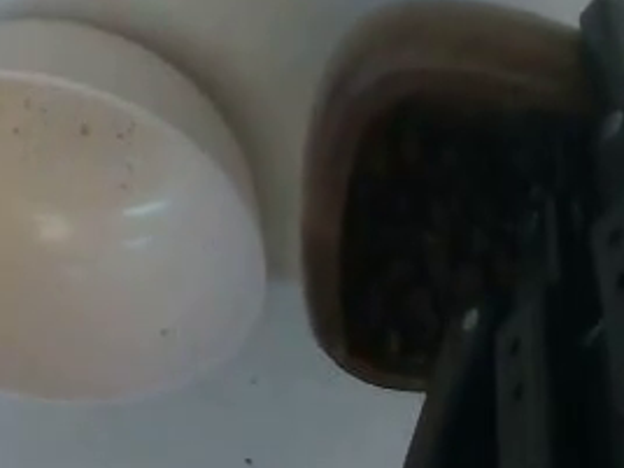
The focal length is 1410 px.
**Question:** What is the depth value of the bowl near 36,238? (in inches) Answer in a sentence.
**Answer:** Along the camera's viewing axis, the bowl near 36,238 is 17.0 inches out.

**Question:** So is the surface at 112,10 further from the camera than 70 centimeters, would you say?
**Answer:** no

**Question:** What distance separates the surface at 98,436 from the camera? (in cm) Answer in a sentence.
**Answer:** From where the picture was taken, the surface at 98,436 is about 51.6 centimeters away.

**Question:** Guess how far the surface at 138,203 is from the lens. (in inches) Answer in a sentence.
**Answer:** The surface at 138,203 has a depth from the camera of 16.8 inches.

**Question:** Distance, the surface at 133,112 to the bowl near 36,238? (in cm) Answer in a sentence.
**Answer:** The Euclidean distance from the surface at 133,112 to the bowl near 36,238 measures 10.4 centimeters.

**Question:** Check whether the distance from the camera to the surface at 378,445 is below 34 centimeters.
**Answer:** no

